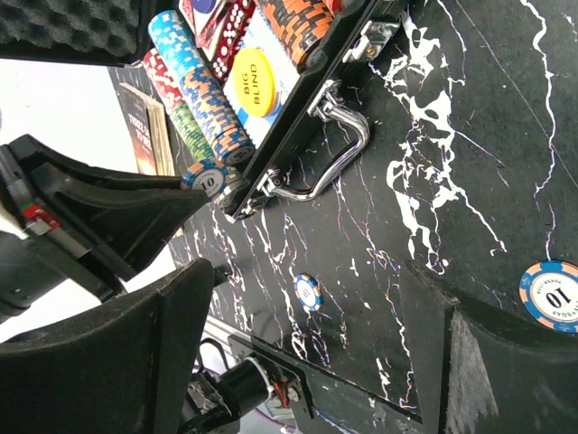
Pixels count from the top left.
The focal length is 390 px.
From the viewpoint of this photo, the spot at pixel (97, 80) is 71 cm away.
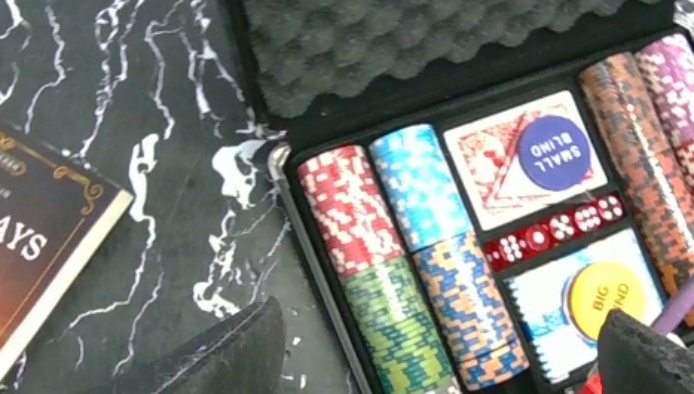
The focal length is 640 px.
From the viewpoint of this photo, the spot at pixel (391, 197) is 37 cm away.
